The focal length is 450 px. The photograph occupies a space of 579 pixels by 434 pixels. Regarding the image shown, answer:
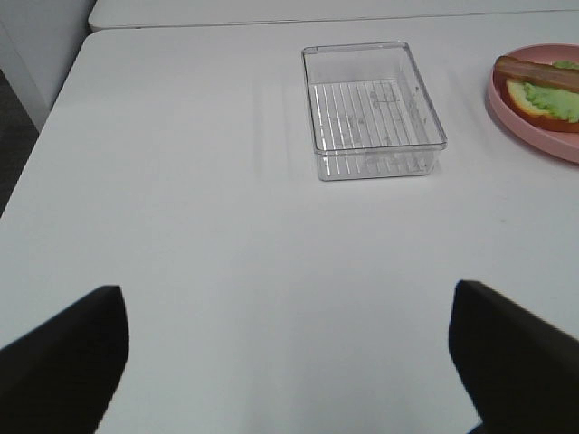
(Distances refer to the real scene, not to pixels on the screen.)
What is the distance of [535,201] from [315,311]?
257 mm

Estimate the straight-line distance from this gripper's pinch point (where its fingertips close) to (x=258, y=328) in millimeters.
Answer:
264

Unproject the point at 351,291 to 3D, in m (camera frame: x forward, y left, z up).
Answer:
(0.393, -0.056, -0.083)

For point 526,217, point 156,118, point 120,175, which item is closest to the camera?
point 526,217

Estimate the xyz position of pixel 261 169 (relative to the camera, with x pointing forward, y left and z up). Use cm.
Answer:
(49.3, 3.0, 3.1)

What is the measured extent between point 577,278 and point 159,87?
1.689ft

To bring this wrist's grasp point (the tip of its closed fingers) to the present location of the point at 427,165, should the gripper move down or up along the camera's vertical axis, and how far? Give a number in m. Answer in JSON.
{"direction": "up", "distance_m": 0.066}

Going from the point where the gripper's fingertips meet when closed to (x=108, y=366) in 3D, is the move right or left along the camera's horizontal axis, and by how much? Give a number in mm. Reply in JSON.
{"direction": "left", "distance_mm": 43}

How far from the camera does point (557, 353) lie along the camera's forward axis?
0.08m

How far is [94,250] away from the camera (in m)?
0.43

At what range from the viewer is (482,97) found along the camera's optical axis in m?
0.57

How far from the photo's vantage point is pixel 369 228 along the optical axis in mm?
438

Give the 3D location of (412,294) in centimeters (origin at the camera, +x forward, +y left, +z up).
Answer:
(39.0, -10.9, -8.4)

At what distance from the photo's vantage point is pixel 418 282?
1.306 feet

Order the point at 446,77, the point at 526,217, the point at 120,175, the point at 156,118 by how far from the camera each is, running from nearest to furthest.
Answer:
the point at 526,217 → the point at 120,175 → the point at 156,118 → the point at 446,77

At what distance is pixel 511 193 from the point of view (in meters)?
0.47

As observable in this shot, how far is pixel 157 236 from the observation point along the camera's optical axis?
43.6 centimetres

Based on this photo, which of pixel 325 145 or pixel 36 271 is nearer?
pixel 36 271

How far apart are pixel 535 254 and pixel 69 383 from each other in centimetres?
42.3

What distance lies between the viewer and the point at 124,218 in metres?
0.45

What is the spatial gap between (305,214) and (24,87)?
1.271 feet

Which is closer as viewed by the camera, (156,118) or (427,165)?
(427,165)

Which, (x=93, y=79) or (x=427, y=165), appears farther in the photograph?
(x=93, y=79)

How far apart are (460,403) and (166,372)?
22.4cm

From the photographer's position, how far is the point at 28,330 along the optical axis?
0.38 meters

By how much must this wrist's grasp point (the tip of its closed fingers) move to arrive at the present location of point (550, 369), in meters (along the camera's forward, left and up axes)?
(-0.040, -0.047, 0.001)
